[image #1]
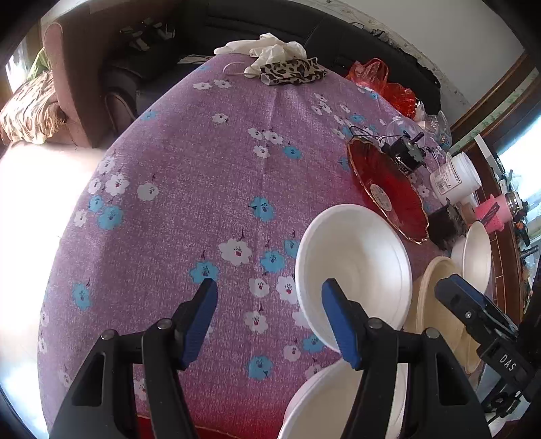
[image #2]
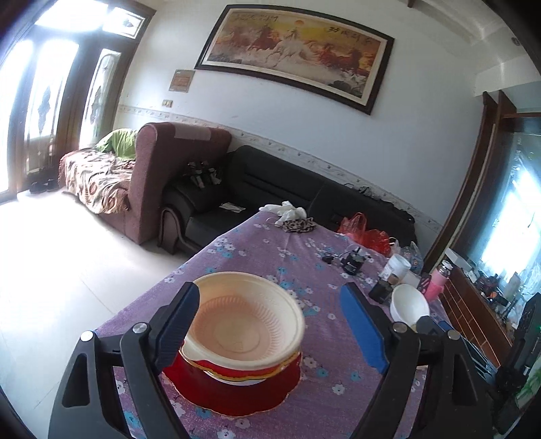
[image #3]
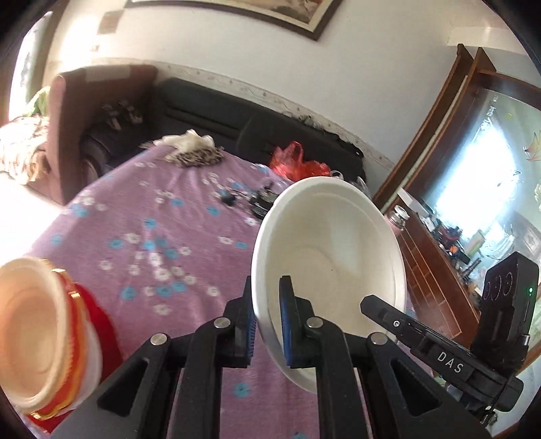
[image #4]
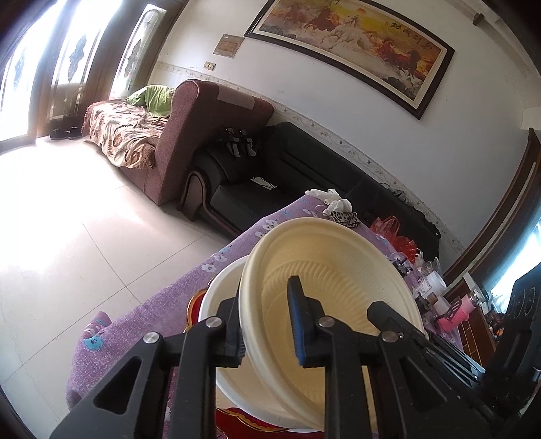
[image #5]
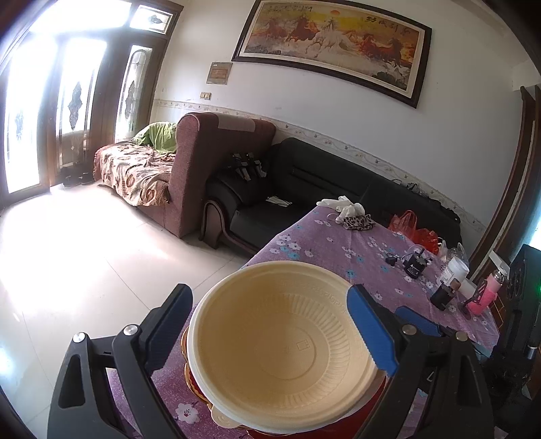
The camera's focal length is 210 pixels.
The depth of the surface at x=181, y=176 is 122 centimetres.
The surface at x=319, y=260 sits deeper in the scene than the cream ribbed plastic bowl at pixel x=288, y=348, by 28 centimetres.
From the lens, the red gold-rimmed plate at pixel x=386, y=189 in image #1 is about 27 centimetres away.
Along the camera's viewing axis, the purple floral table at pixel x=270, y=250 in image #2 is 59 centimetres out.
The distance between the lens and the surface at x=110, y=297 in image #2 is 92 centimetres.
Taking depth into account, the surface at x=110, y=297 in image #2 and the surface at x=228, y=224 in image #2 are 94 centimetres apart.
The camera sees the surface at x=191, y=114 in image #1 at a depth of 21 centimetres.
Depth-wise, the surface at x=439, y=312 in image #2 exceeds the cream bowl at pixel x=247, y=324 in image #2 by 31 centimetres.
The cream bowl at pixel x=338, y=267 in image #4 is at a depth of 16 centimetres.
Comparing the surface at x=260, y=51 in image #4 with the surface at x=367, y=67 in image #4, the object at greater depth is the surface at x=260, y=51 in image #4.
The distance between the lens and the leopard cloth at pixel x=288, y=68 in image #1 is 29 centimetres.
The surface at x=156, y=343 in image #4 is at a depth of 6 centimetres.
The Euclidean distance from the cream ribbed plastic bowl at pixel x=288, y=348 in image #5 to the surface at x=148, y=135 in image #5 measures 261 centimetres.
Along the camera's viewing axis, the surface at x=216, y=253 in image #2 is 47 centimetres out.
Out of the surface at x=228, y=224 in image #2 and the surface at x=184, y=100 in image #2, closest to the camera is the surface at x=228, y=224 in image #2.
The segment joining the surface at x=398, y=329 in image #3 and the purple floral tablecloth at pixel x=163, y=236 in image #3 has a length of 36 centimetres.
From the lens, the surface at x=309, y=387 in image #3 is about 10 centimetres away.
